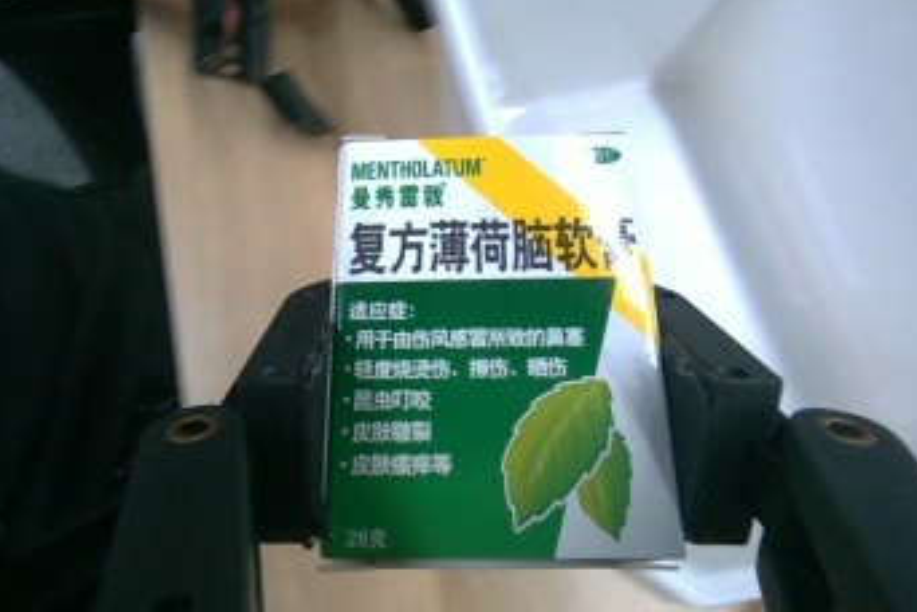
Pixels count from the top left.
Check whether the width of the box at 502,465 is under 2 centimeters. Write 1 for yes and 0 for no.
0
